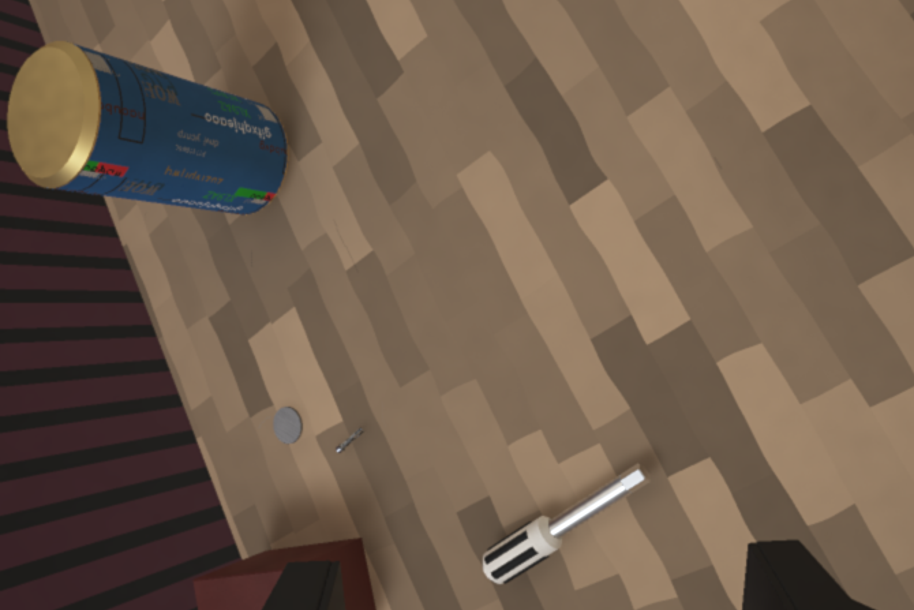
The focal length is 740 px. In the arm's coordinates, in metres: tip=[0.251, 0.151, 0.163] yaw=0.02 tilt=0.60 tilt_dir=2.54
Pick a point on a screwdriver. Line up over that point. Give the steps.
Screwdriver: at (551, 531)
Going straight down, the gripper lands at: (735, 433)
Gap right in the image ≈ -0.080 m
Gap up in the image ≈ -0.045 m
Image right, in the arm's axes = (cos(yaw), sin(yaw)) = (cos(0.02), sin(0.02)) = (1.000, 0.020)
Image up, in the arm's axes = (-sin(yaw), cos(yaw)) = (-0.020, 1.000)
Move = gap right * image right + gap up * image up = -0.080 * (1.000, 0.020) + (-0.045) * (-0.020, 1.000) = (-0.079, -0.047) m
Target = tip + move = (0.251, 0.151) + (-0.079, -0.047) = (0.172, 0.104) m
Distance to move = sqrt((-0.079)^2 + (-0.047)^2) = 0.092 m
Already lined up (within 0.02 m)? 0.092 >= 0.02, so no
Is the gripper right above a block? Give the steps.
Block: at (255, 576)
Going straight down, the gripper lands at: (735, 433)
Gap right in the image ≈ -0.222 m
Gap up in the image ≈ -0.072 m
Image right, in the arm's axes = (cos(yaw), sin(yaw)) = (cos(0.02), sin(0.02)) = (1.000, 0.020)
Image up, in the arm's axes = (-sin(yaw), cos(yaw)) = (-0.020, 1.000)
Move = gap right * image right + gap up * image up = -0.222 * (1.000, 0.020) + (-0.072) * (-0.020, 1.000) = (-0.221, -0.076) m
Target = tip + move = (0.251, 0.151) + (-0.221, -0.076) = (0.030, 0.075) m
Distance to move = sqrt((-0.221)^2 + (-0.076)^2) = 0.234 m
Lined up (within 0.02 m)? 0.234 >= 0.02, so no
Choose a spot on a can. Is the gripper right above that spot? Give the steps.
Can: at (142, 134)
Going straight down, the gripper lands at: (735, 433)
Gap right in the image ≈ -0.239 m
Gap up in the image ≈ 0.142 m
Image right, in the arm's axes = (cos(yaw), sin(yaw)) = (cos(0.02), sin(0.02)) = (1.000, 0.020)
Image up, in the arm's axes = (-sin(yaw), cos(yaw)) = (-0.020, 1.000)
Move = gap right * image right + gap up * image up = -0.239 * (1.000, 0.020) + 0.142 * (-0.020, 1.000) = (-0.242, 0.137) m
Target = tip + move = (0.251, 0.151) + (-0.242, 0.137) = (0.009, 0.288) m
Distance to move = sqrt((-0.242)^2 + 0.137^2) = 0.278 m
Lined up (within 0.02 m)? 0.278 >= 0.02, so no
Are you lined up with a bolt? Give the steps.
Bolt: at (349, 440)
Going straight down, the gripper lands at: (735, 433)
Gap right in the image ≈ -0.201 m
Gap up in the image ≈ -0.011 m
Image right, in the arm's axes = (cos(yaw), sin(yaw)) = (cos(0.02), sin(0.02)) = (1.000, 0.020)
Image up, in the arm's axes = (-sin(yaw), cos(yaw)) = (-0.020, 1.000)
Move = gap right * image right + gap up * image up = -0.201 * (1.000, 0.020) + (-0.011) * (-0.020, 1.000) = (-0.201, -0.015) m
Target = tip + move = (0.251, 0.151) + (-0.201, -0.015) = (0.050, 0.136) m
Distance to move = sqrt((-0.201)^2 + (-0.015)^2) = 0.202 m
Lined up (within 0.02 m)? 0.202 >= 0.02, so no
